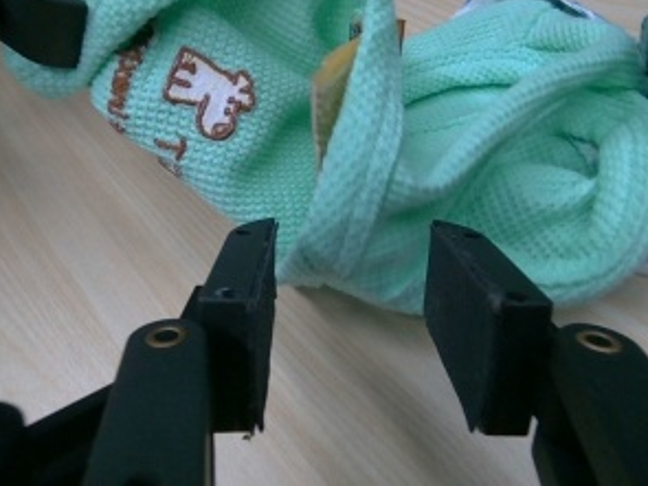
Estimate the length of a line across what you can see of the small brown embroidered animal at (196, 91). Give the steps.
Physical size ≈ 2.2 cm
Edge pixels: (168, 80), (244, 111)
Size in pixels = √((244 − 168)² + (111 − 80)²) = 82 px
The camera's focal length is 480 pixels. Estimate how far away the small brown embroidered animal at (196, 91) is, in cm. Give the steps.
Distance = focal length × physical size ÷ size in pixels = 480 × 2.2 ÷ 82 = 12.9 cm
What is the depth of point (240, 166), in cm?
12.2
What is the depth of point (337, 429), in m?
0.134
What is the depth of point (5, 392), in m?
0.156
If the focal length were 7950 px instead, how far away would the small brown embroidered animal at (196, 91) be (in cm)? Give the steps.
Distance = focal length × physical size ÷ size in pixels = 7950 × 2.2 ÷ 82 = 213.3 cm
